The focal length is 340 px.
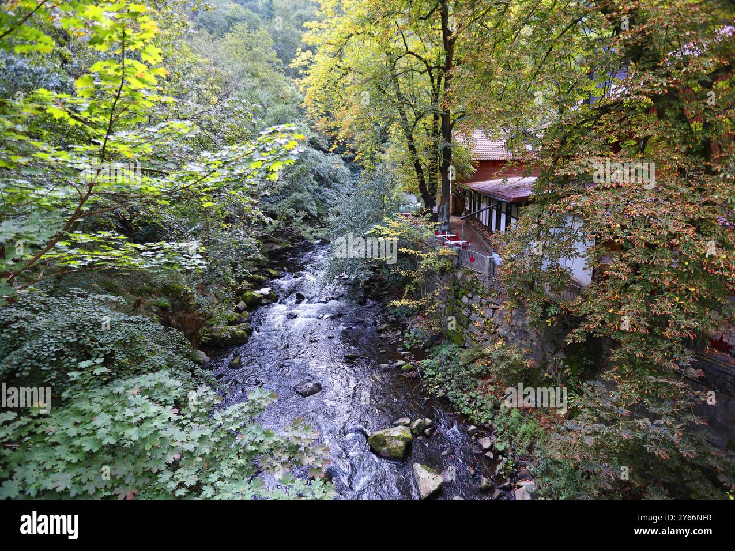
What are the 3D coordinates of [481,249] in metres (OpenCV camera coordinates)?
(5.04, -1.16, 14.91)

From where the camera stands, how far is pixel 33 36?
8.80 feet

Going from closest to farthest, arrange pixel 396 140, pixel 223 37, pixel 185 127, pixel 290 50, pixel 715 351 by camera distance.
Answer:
pixel 185 127, pixel 715 351, pixel 396 140, pixel 223 37, pixel 290 50

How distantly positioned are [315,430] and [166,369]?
149 inches

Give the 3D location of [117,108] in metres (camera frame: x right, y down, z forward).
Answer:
(-2.65, -1.77, 3.55)

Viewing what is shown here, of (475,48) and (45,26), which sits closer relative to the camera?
(45,26)

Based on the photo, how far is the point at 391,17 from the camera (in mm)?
10027

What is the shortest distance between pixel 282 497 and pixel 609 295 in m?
5.10

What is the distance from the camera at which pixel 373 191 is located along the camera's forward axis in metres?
13.9

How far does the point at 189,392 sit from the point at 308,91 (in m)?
12.2

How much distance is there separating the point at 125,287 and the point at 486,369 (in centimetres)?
972

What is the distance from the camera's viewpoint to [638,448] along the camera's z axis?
4790 mm

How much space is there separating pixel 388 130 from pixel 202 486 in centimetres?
1270

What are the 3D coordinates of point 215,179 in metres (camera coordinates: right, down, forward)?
(-1.81, -1.14, 4.00)

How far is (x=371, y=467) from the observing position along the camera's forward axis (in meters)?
7.14

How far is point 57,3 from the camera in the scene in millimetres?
2858

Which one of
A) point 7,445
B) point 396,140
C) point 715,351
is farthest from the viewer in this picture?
point 396,140

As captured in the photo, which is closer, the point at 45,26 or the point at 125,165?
the point at 125,165

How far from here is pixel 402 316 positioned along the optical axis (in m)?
13.4

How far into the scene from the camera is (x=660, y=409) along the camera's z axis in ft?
15.1

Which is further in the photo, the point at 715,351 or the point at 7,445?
the point at 715,351

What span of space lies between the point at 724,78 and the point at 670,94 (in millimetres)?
546

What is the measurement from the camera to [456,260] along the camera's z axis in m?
11.1
